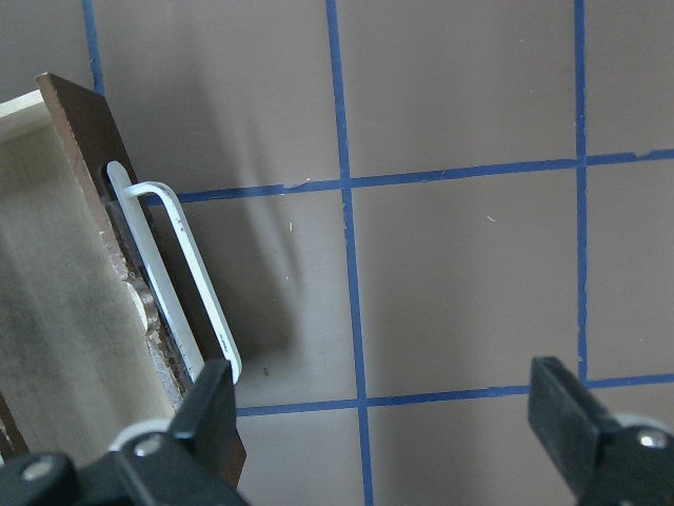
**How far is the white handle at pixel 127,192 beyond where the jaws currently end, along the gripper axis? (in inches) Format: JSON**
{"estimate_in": 7.6}

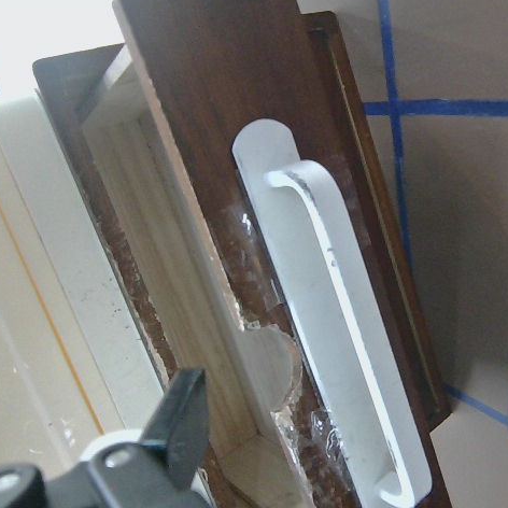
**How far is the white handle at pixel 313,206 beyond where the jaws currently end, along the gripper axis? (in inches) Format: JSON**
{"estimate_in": 1.5}

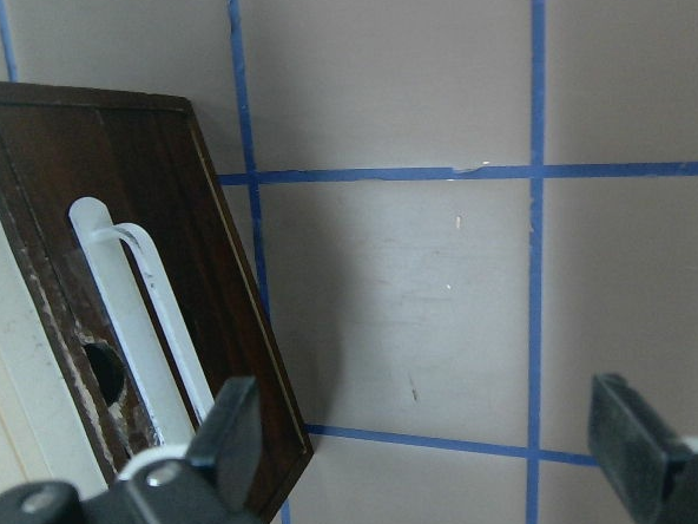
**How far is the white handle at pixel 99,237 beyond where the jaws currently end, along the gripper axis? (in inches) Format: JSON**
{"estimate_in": 6.7}

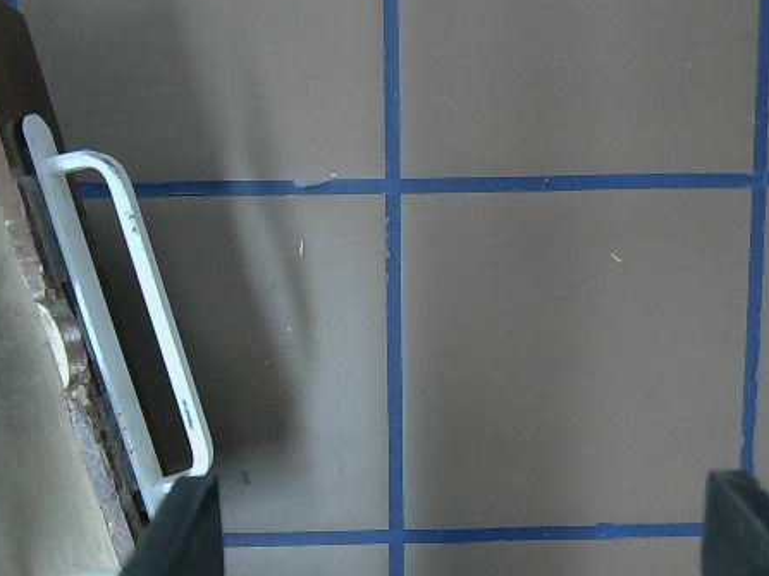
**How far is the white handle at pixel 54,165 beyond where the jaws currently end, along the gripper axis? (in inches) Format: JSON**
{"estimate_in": 8.2}

